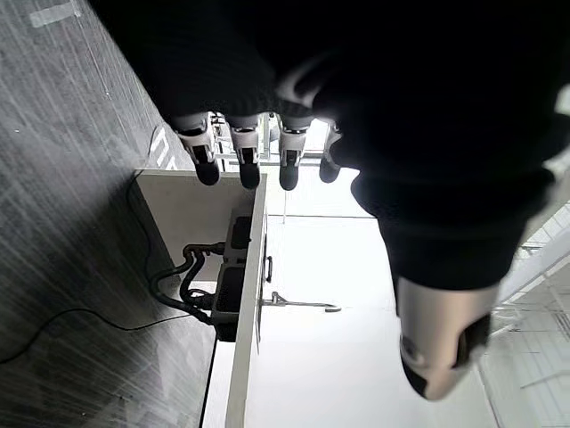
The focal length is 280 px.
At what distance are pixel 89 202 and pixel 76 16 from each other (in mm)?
653

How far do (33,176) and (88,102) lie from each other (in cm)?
38.4

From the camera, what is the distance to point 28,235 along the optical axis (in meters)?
0.826

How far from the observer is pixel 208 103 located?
0.076 meters

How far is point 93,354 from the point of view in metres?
1.122

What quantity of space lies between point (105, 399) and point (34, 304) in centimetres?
62.2

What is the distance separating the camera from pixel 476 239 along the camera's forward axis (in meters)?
0.051

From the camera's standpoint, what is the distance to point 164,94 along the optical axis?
0.076 metres

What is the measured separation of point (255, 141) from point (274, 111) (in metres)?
0.067

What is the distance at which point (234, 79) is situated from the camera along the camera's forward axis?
0.213 ft

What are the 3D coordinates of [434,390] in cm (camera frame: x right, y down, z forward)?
(4.2, 4.7, 8.2)

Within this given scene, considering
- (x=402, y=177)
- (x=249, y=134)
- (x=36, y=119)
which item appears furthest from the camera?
(x=36, y=119)

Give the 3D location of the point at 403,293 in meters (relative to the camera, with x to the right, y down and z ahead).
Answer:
(0.028, 0.015, 0.068)

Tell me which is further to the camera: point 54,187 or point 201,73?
point 54,187

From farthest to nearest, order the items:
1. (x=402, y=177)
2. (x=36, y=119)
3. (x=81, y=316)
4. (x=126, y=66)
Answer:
(x=126, y=66) → (x=81, y=316) → (x=36, y=119) → (x=402, y=177)

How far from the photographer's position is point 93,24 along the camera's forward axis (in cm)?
105.2

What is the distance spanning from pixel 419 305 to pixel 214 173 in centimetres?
16.4

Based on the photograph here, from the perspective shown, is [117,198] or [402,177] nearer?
[402,177]

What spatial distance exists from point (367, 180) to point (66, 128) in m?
1.230

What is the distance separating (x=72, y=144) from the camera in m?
0.983

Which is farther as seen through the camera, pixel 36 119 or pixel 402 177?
pixel 36 119

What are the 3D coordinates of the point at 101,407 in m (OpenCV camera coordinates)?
(-0.796, 0.746, 1.178)

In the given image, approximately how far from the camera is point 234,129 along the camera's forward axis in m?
0.120
